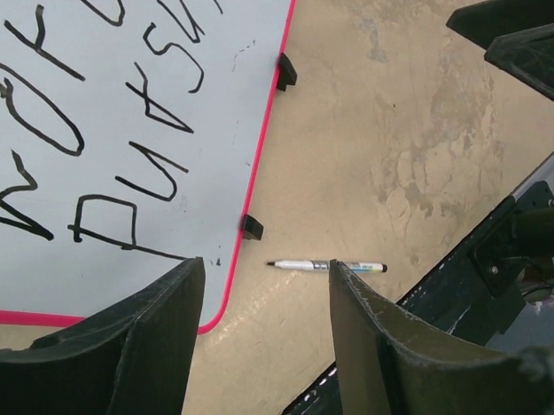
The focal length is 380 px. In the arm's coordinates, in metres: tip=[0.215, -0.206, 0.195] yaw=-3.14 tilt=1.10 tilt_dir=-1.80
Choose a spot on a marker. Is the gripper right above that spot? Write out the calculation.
Marker: at (291, 264)
Going straight down, the gripper lands at: (177, 276)
Offset right in the image ~ 0.104 m
Offset up in the image ~ 0.012 m
Image right, in the arm's axes = (cos(yaw), sin(yaw)) = (cos(-3.14), sin(-3.14)) = (-1.000, -0.002)
Image up, in the arm's axes = (-sin(yaw), cos(yaw)) = (0.002, -1.000)
Move = offset right * image right + offset up * image up = 0.104 * (-1.000, -0.002) + 0.012 * (0.002, -1.000) = (-0.104, -0.012) m
Target = tip + move = (0.215, -0.206) + (-0.104, -0.012) = (0.111, -0.218) m
Length of the move = sqrt((-0.104)**2 + (-0.012)**2) = 0.105 m
Lined up (within 0.02 m)? 0.105 >= 0.02, so no
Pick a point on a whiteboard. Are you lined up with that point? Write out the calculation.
Whiteboard: at (87, 93)
Going straight down, the gripper lands at: (177, 276)
Offset right in the image ~ -0.073 m
Offset up in the image ~ 0.090 m
Image right, in the arm's axes = (cos(yaw), sin(yaw)) = (cos(-3.14), sin(-3.14)) = (-1.000, -0.002)
Image up, in the arm's axes = (-sin(yaw), cos(yaw)) = (0.002, -1.000)
Move = offset right * image right + offset up * image up = -0.073 * (-1.000, -0.002) + 0.090 * (0.002, -1.000) = (0.073, -0.090) m
Target = tip + move = (0.215, -0.206) + (0.073, -0.090) = (0.288, -0.296) m
Length of the move = sqrt(0.073**2 + (-0.090)**2) = 0.116 m
Lined up (within 0.02 m)? 0.116 >= 0.02, so no
